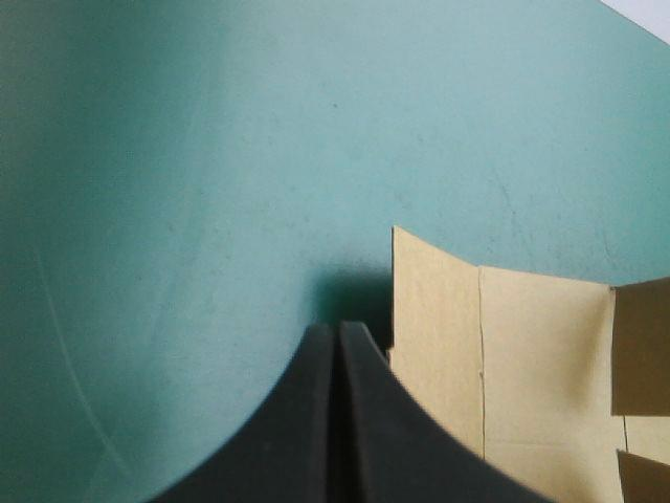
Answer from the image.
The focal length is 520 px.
nearest to cam (pixel column 280, row 63|pixel column 630, row 220) = Pixel column 280, row 63.
pixel column 518, row 192 camera distance = 15.4 inches.
est. distance pixel column 513, row 200 to pixel column 483, row 127 = 2.4 inches.
nearest pick (pixel column 483, row 127, pixel column 116, row 176) = Pixel column 116, row 176.
